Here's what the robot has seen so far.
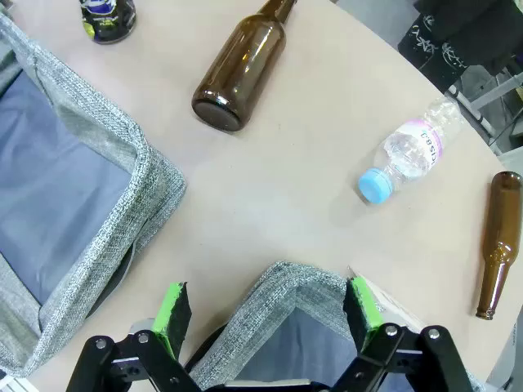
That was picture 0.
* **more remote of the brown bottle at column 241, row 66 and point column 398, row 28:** point column 398, row 28
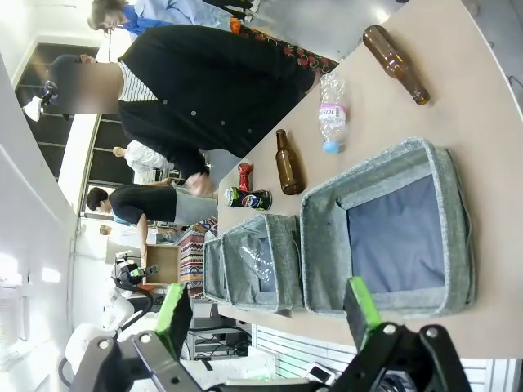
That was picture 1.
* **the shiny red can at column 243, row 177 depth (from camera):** 38.8 inches
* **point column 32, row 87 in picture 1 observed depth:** 145.2 inches
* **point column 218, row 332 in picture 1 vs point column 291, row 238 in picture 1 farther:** point column 218, row 332 in picture 1
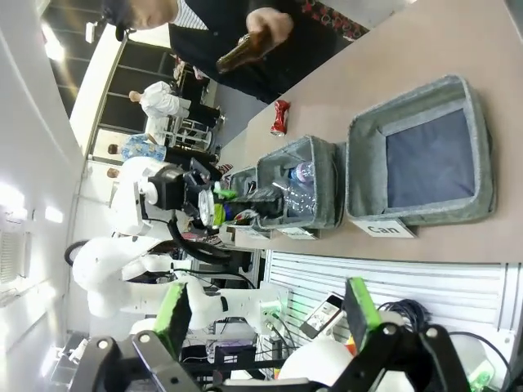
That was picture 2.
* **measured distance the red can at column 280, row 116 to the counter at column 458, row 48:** 26.4 inches
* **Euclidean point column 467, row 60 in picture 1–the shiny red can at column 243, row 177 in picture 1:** 30.3 inches
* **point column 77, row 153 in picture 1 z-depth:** 199.1 inches
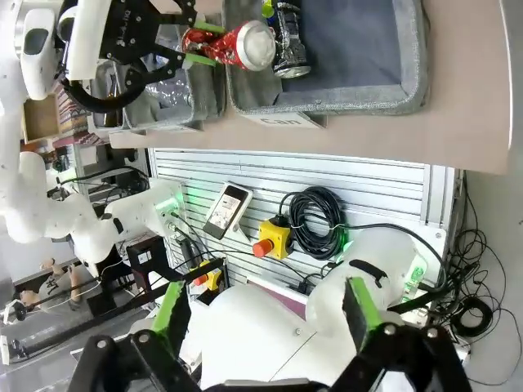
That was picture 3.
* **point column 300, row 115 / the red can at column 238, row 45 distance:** 6.4 inches
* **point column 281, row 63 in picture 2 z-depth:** 40.3 inches
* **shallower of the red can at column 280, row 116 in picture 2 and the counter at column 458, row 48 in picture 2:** the counter
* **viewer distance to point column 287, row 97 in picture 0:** 11.5 inches
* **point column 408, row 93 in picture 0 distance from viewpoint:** 12.6 inches
